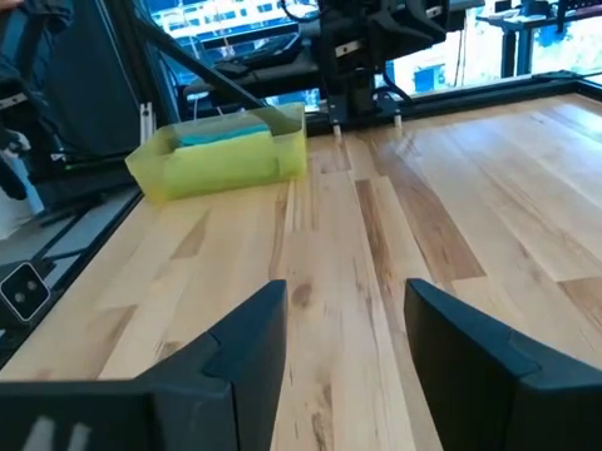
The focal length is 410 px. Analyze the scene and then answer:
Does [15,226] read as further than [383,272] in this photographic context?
Yes

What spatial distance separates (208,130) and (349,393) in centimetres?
54.6

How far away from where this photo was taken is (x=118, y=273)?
441 millimetres

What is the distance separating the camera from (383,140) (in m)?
0.658

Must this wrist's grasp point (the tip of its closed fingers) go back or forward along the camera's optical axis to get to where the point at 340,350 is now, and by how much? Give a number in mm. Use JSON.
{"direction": "forward", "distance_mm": 180}

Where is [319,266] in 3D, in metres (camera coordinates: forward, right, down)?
(0.386, 0.018, 0.039)

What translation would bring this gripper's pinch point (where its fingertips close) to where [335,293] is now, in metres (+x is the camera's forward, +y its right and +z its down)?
(0.237, 0.017, 0.039)

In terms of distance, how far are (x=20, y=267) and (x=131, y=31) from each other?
0.444 metres

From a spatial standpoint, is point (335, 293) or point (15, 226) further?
point (15, 226)

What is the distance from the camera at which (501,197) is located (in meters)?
0.434

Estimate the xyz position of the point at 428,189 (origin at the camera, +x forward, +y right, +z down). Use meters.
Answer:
(0.480, 0.152, -0.042)

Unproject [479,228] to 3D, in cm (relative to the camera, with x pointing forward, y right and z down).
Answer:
(39.1, 17.4, 0.3)

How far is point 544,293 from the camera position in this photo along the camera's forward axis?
299mm

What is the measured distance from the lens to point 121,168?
799 mm

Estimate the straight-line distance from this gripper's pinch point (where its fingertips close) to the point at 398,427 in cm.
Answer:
16.1

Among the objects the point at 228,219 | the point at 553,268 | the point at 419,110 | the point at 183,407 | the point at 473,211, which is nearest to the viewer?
the point at 183,407

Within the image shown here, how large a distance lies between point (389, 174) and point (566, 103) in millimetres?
372

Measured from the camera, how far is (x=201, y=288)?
389 millimetres

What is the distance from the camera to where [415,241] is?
1.285 feet

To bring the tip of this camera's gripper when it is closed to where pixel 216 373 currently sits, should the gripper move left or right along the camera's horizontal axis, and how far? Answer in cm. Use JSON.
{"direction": "left", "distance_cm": 2.5}

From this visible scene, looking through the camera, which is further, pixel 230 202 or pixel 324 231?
pixel 230 202

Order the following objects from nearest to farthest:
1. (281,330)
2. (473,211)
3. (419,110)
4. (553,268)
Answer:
(281,330) → (553,268) → (473,211) → (419,110)

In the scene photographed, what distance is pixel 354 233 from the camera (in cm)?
42.5

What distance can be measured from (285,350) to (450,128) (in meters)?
0.636

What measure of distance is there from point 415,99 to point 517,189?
14.82 inches

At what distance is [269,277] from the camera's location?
38.5cm

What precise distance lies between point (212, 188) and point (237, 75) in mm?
532
